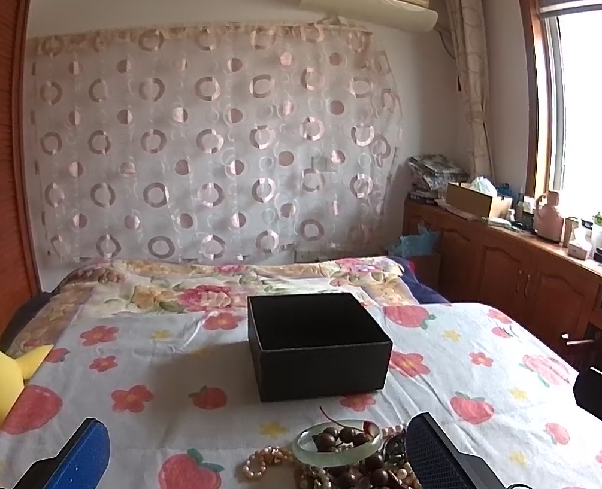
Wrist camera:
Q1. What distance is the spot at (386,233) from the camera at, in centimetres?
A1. Close to 245.9 centimetres.

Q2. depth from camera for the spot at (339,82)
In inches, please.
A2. Estimated at 84.9 inches.

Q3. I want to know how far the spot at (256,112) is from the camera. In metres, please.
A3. 2.087 metres from the camera.

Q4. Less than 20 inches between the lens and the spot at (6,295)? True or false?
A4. False.

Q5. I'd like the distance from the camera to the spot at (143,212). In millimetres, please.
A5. Close to 2046 millimetres.

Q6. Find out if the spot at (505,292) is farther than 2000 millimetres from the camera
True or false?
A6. False.

